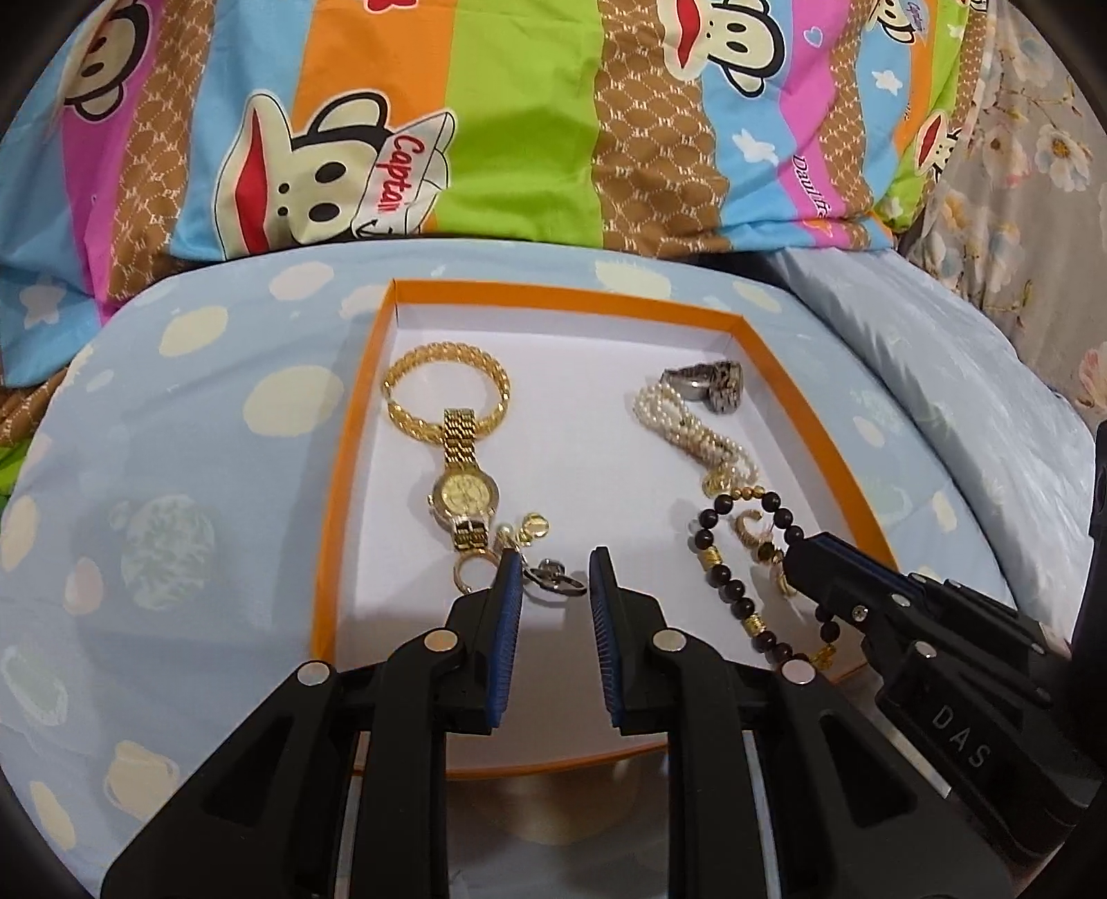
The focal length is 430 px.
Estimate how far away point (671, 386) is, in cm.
21.5
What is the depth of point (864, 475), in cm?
21.2
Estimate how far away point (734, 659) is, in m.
0.13
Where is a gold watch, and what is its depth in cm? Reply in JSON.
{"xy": [463, 501], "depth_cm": 14.2}
